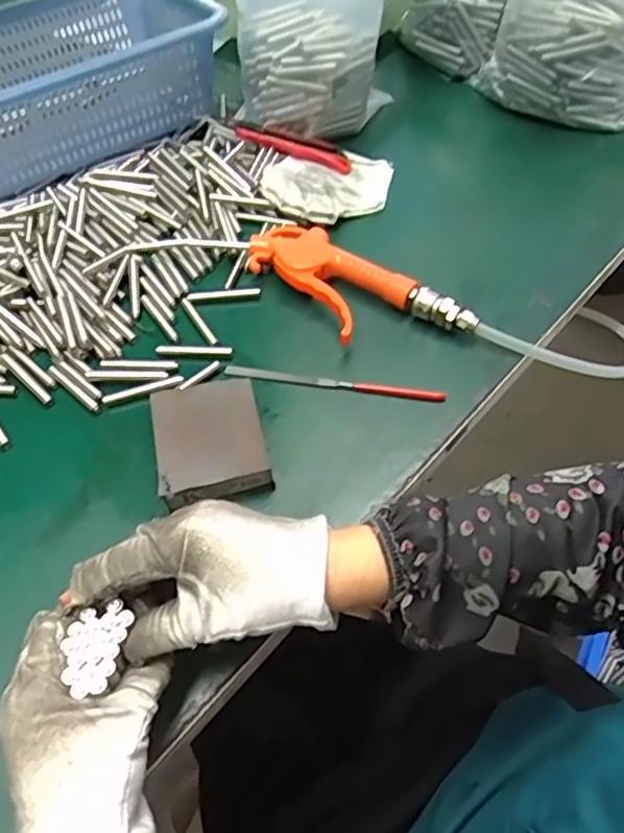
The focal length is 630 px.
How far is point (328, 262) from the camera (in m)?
0.472
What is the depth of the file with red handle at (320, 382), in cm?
45.6
